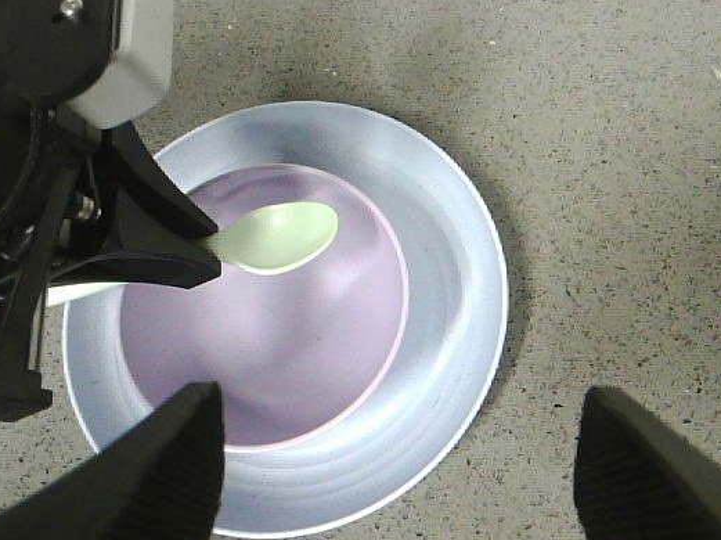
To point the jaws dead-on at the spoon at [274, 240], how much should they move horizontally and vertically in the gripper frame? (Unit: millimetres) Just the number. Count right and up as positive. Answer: [-54, -25]
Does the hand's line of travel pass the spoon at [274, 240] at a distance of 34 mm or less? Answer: No.
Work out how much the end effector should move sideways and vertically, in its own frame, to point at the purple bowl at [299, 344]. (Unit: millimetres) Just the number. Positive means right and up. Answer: [-50, -87]
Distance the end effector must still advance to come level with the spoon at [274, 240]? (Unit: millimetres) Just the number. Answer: 173
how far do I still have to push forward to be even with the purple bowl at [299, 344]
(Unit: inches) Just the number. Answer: 7.8
